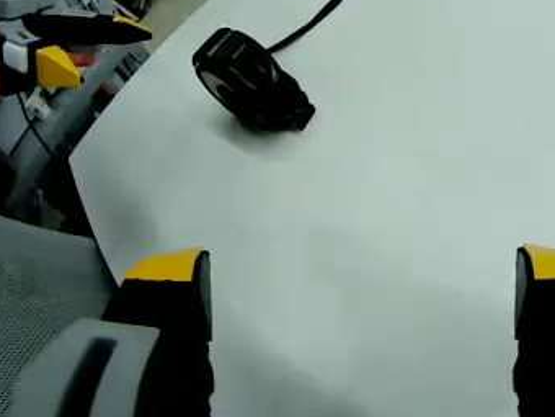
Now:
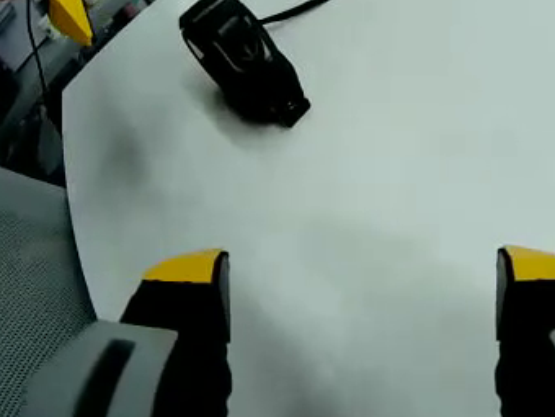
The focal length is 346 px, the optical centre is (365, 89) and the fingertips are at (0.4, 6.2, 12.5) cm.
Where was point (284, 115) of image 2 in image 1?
[296, 120]
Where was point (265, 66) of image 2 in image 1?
[272, 84]
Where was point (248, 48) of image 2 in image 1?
[261, 66]
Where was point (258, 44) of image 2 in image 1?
[267, 64]
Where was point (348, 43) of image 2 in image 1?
[333, 68]
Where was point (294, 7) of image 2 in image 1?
[279, 41]
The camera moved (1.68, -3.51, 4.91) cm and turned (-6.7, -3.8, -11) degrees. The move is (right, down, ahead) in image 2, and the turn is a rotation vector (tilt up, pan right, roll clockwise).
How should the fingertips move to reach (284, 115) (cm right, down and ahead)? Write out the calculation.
In image 1: (296, 120)
Lens distortion: small
Corrected for the turn = (296, 120) rotated by (6.7, 3.8, 11) degrees = (319, 68)
Disparity in y = 68 - 115 = -47 px
Pixels from centre = 68 - 89 = -21 px
Depth = (focal length * move down - pixels from centre * move ahead) / disparity = (346 * (-3.51) - (-21) * 4.91) / (-47) = (-1214.46 - (-103.11)) / (-47) = -1111.35 / (-47) = 23.6 cm
Right of the camera = (x - centre x) * depth / focal length = (284 - 365) * 23.6 / 346 = -5.5 cm
Down from the camera = (y - centre y) * depth / focal length = (115 - 89) * 23.6 / 346 = 1.8 cm
Offset = (right, down, depth) - fingertips = (-5.5, 1.8, 23.6) - (0.4, 6.2, 12.5) = (-5.9, -4.4, 11.1) cm
Between the fingers? no
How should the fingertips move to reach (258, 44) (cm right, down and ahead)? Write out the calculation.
In image 1: (267, 64)
Lens distortion: small
Corrected for the turn = (267, 64) rotated by (6.7, 3.8, 11) degrees = (300, 8)
Disparity in x = 300 - 258 = 42 px
Pixels from centre = 300 - 365 = -65 px
Depth = (focal length * move right - pixels from centre * move ahead) / disparity = (346 * 1.68 - (-65) * 4.91) / 42 = (581.28 - (-319.15)) / 42 = 900.43 / 42 = 21.4 cm
Right of the camera: about -6.9 cm
Down from the camera: about -2.9 cm
Offset = (right, down, depth) - fingertips = (-6.9, -2.9, 21.4) - (0.4, 6.2, 12.5) = (-7.3, -9.1, 8.9) cm
Between the fingers? no
